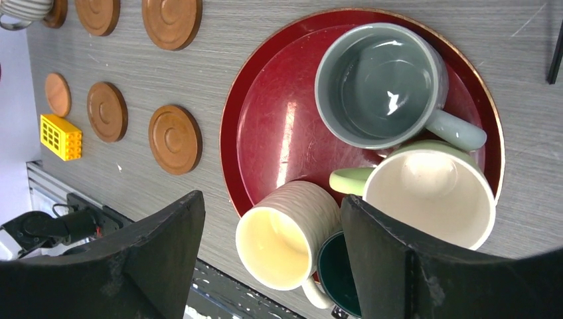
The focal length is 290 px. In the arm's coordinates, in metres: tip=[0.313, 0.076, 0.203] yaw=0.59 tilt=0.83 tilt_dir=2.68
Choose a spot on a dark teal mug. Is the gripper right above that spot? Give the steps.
Dark teal mug: pixel (333, 262)
Going straight down, the gripper lands at: (358, 152)
Gap right in the image ≈ -0.006 m
Gap up in the image ≈ -0.102 m
Image right, in the arm's axes = (cos(yaw), sin(yaw)) = (cos(0.59), sin(0.59)) = (0.831, 0.556)
Image up, in the arm's axes = (-sin(yaw), cos(yaw)) = (-0.556, 0.831)
Move = gap right × image right + gap up × image up = -0.006 × (0.831, 0.556) + (-0.102) × (-0.556, 0.831) = (0.052, -0.088) m
Goal = tip + move = (0.313, 0.076) + (0.052, -0.088) = (0.365, -0.012) m
Length of the move = √(0.052² + (-0.088)²) = 0.102 m
Lined up (within 0.02 m)? 0.102 ≥ 0.02, so no
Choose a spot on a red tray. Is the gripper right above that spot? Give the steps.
Red tray: pixel (280, 147)
Going straight down, the gripper lands at: (358, 152)
Gap right in the image ≈ -0.097 m
Gap up in the image ≈ -0.001 m
Image right, in the arm's axes = (cos(yaw), sin(yaw)) = (cos(0.59), sin(0.59)) = (0.831, 0.556)
Image up, in the arm's axes = (-sin(yaw), cos(yaw)) = (-0.556, 0.831)
Move = gap right × image right + gap up × image up = -0.097 × (0.831, 0.556) + (-0.001) × (-0.556, 0.831) = (-0.080, -0.055) m
Goal = tip + move = (0.313, 0.076) + (-0.080, -0.055) = (0.233, 0.021) m
Length of the move = √((-0.080)² + (-0.055)²) = 0.097 m
Lined up (within 0.02 m)? 0.097 ≥ 0.02, so no
